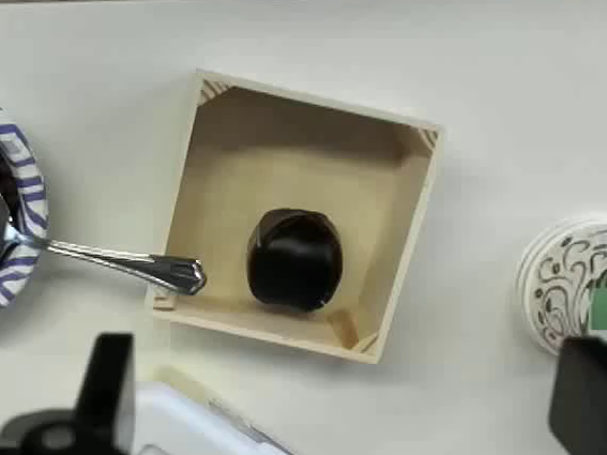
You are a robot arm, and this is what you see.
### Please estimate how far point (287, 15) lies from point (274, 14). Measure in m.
0.007 m

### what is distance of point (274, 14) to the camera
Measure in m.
0.453 m

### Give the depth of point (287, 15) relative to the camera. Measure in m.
0.455 m

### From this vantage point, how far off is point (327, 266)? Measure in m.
0.435 m

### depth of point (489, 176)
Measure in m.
0.489 m

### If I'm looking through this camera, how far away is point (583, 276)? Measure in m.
0.445 m

